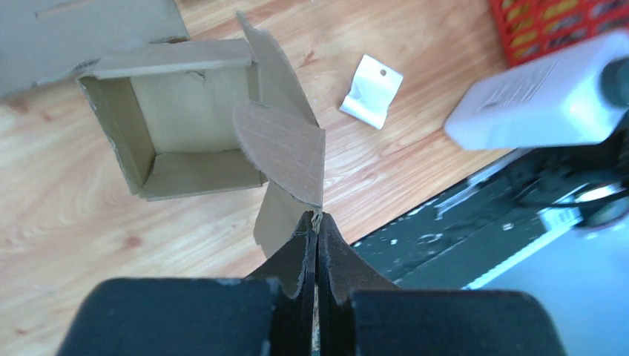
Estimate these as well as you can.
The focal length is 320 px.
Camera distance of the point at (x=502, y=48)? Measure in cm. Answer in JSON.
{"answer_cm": 38.8}
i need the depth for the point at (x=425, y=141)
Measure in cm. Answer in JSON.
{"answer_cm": 37.5}
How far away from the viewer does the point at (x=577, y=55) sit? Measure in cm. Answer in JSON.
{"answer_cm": 24.3}
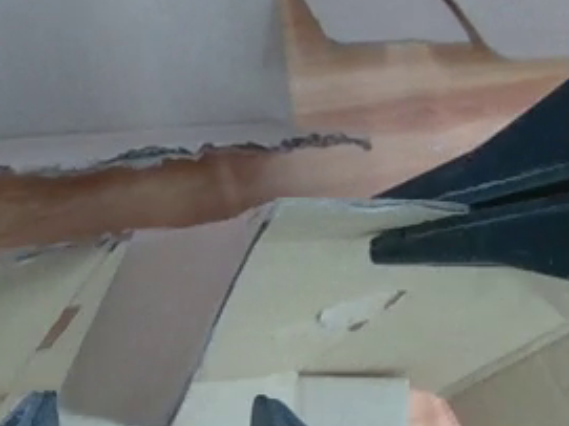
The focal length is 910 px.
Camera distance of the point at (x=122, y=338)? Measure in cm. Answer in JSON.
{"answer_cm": 17.9}
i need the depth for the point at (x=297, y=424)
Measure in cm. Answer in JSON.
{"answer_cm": 12.9}
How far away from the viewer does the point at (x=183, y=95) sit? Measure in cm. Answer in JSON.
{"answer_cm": 33.0}
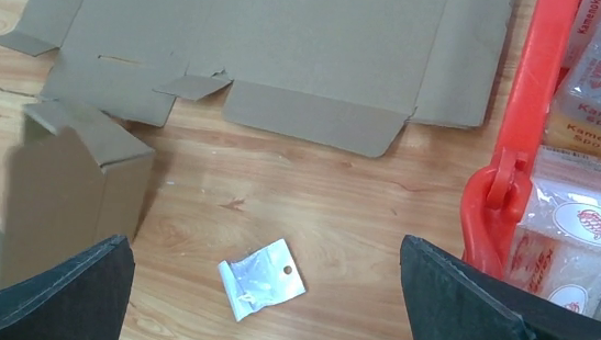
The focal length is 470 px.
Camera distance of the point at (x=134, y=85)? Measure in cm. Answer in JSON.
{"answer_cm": 51.2}
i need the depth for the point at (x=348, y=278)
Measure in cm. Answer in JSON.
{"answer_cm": 40.1}
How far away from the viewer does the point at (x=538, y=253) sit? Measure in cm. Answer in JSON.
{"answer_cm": 25.4}
